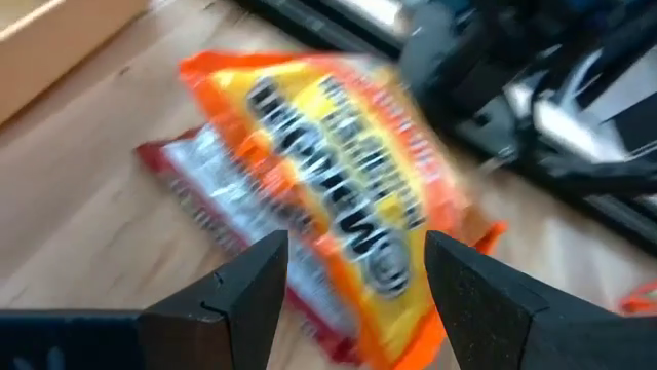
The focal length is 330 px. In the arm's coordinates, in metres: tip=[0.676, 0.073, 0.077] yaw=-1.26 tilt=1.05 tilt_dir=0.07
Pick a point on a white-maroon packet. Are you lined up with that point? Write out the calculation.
White-maroon packet: at (222, 222)
Spot straight below the gripper: (328, 277)
Error right in the picture ≈ -0.043 m
Error up in the picture ≈ 0.029 m
Picture right, in the arm's axes = (cos(yaw), sin(yaw)) = (cos(-1.26), sin(-1.26)) = (0.306, -0.952)
Picture up, in the arm's axes = (-sin(yaw), cos(yaw)) = (0.952, 0.306)
Move = error right * picture right + error up * picture up = -0.043 * (0.306, -0.952) + 0.029 * (0.952, 0.306) = (0.014, 0.050) m
New position = tip + move = (0.676, 0.073) + (0.014, 0.050) = (0.690, 0.123) m
Length of the move = sqrt(0.014^2 + 0.050^2) = 0.052 m
Lined up (within 0.02 m)? 0.052 >= 0.02, so no
